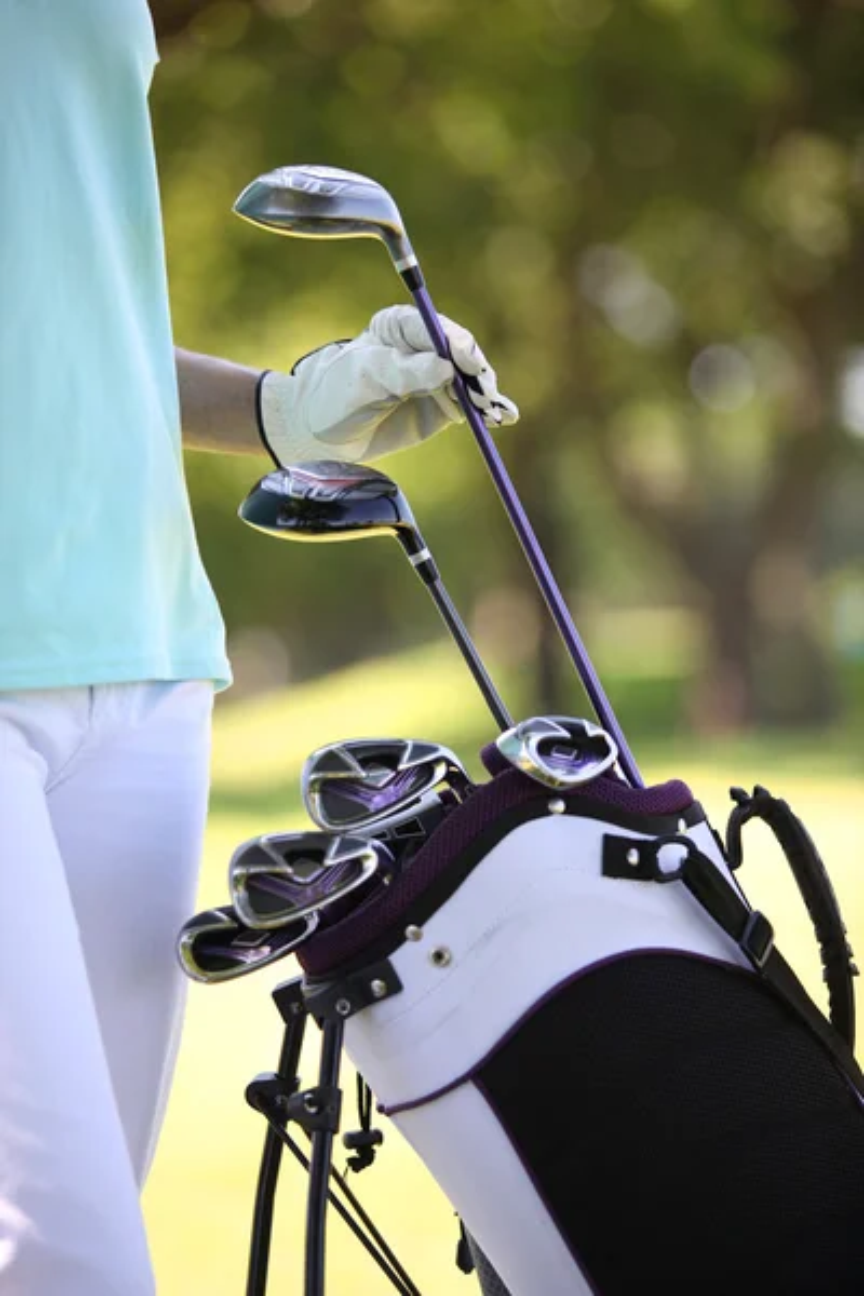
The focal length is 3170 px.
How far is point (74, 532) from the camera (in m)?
1.827
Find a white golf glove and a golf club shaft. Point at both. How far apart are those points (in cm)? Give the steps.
White golf glove: pixel (374, 392), depth: about 198.8 cm
Golf club shaft: pixel (528, 532), depth: about 190.0 cm
Gap across the image: about 13.1 cm
Depth gap = 198.8 - 190.0 = 8.8 cm
Total distance = sqrt(gap across the image^2 + depth gap^2) = sqrt(13.1^2 + 8.8^2) = 15.8 cm
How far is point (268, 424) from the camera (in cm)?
205.9
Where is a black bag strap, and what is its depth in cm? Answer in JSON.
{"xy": [808, 891], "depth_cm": 184.4}
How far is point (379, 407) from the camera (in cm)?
202.0
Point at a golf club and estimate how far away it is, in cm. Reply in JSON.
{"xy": [381, 221], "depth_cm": 190.9}
